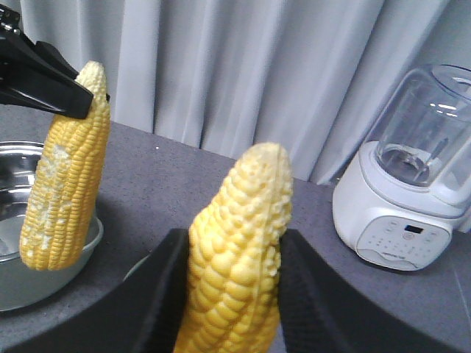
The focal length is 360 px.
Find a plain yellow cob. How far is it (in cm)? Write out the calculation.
Position in the image: (61, 201)
Opposite edges: (44, 269), (98, 62)
Span in pixels = √((98 − 44)² + (269 − 62)²) = 214 px
Physical span ≈ 17.6 cm
Depth = focal length × physical span / span in pixels = 360 × 17.6 / 214 = 29.6 cm
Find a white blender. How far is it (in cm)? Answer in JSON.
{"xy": [402, 191], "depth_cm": 62.5}
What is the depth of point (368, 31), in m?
0.64
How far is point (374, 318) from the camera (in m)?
0.07
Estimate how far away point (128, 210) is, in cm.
70.3
